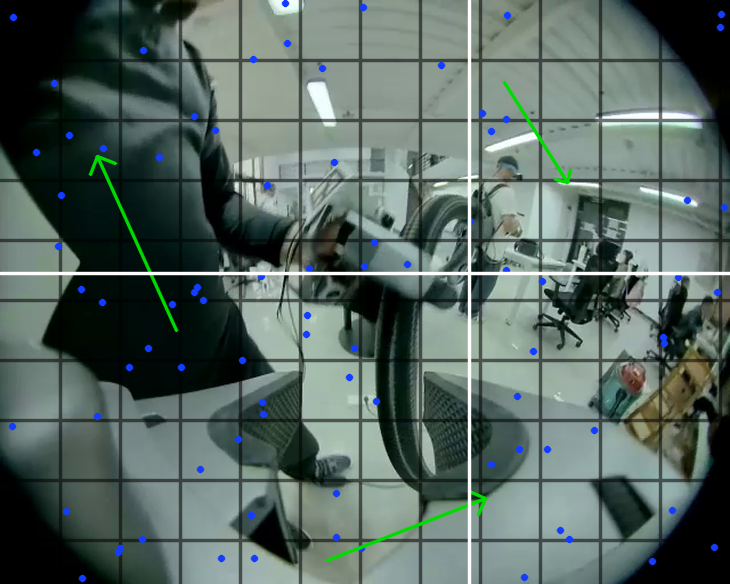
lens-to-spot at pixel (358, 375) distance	122 cm
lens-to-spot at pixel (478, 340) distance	148 cm
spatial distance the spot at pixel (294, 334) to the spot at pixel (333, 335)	40 cm
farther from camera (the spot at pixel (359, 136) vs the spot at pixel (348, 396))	the spot at pixel (359, 136)
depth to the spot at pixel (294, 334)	163 cm
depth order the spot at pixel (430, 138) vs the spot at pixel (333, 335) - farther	the spot at pixel (430, 138)
